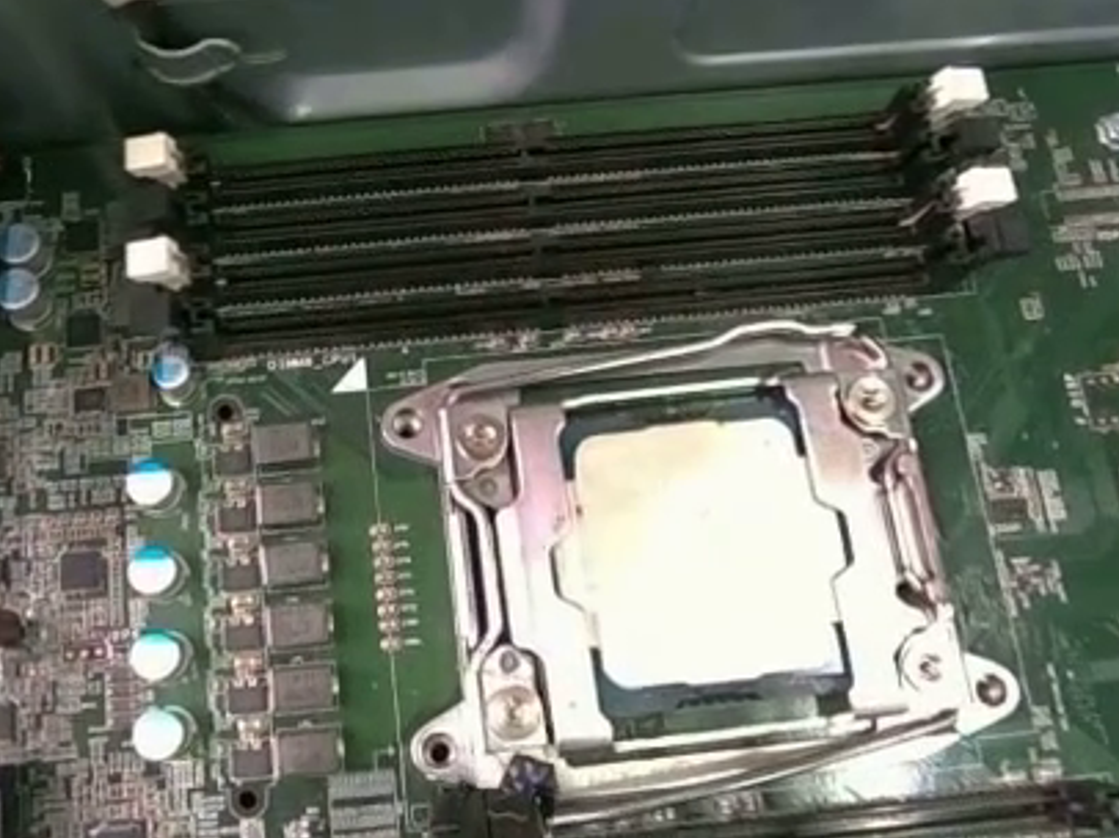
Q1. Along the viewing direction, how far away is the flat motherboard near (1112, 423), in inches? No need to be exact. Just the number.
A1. 8

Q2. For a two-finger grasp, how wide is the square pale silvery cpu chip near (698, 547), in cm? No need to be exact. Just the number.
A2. 5

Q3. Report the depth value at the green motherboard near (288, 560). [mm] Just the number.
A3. 185

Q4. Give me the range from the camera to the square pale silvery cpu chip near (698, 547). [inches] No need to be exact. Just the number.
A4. 7

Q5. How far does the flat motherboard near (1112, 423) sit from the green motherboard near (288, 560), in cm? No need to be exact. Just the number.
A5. 15

